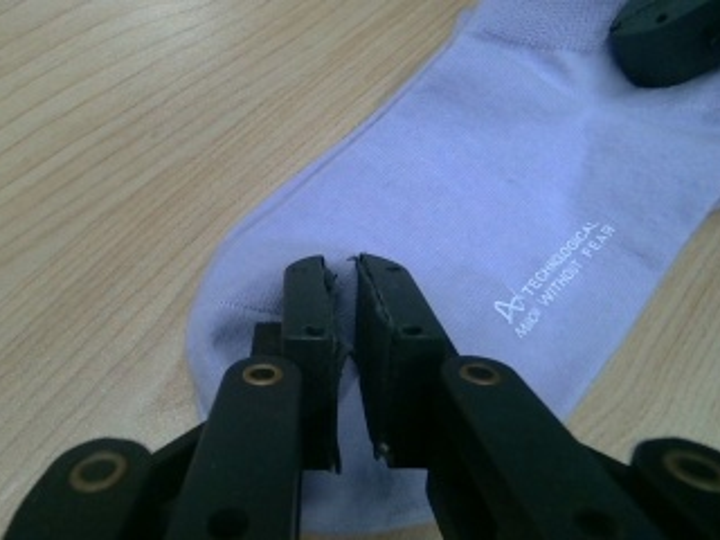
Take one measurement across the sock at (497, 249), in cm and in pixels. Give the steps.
Real size: about 8.2 cm
Edge pixels: (376, 115), (602, 365)
Size in the image = sqrt((602 - 376)^2 + (365 - 115)^2) = 337 px
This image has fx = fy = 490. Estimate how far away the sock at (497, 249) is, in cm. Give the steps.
Depth = focal length * real size / size in the image = 490 * 8.2 / 337 = 11.9 cm
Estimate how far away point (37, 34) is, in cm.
15.4
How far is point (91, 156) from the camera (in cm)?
13.7
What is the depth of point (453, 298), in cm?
10.5
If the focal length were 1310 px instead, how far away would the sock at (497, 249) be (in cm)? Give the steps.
Depth = focal length * real size / size in the image = 1310 * 8.2 / 337 = 31.9 cm
